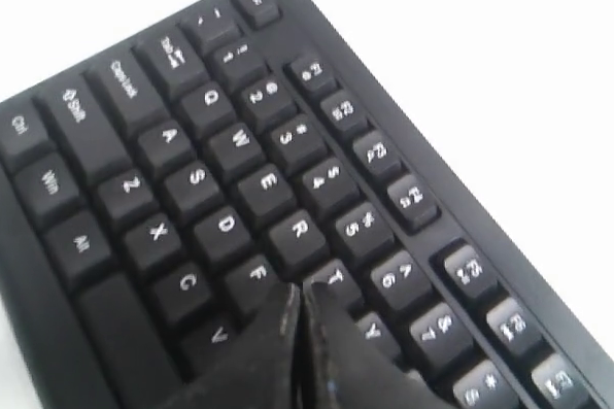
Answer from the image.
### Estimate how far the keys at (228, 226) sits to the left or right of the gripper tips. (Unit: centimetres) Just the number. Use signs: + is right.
-2.1

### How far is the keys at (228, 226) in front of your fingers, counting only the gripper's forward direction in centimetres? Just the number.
4.5

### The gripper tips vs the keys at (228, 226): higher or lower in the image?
lower

